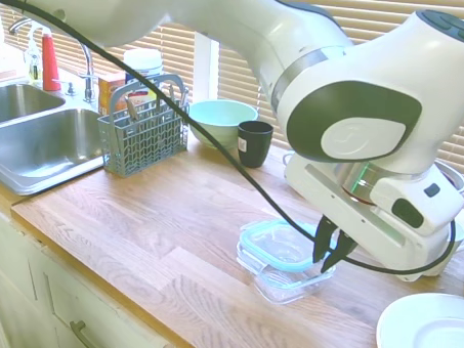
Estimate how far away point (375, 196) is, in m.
0.407
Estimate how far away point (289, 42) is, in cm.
37.1
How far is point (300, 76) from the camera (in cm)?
33.7
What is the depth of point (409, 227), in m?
0.402
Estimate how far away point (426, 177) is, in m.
0.400
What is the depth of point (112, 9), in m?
0.242
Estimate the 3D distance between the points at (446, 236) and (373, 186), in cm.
8.7
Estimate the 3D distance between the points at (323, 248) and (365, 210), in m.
0.102
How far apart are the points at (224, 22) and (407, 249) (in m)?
0.298
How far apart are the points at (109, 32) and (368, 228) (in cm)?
35.9
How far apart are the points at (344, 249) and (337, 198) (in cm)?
7.4
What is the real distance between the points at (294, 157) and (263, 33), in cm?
17.5
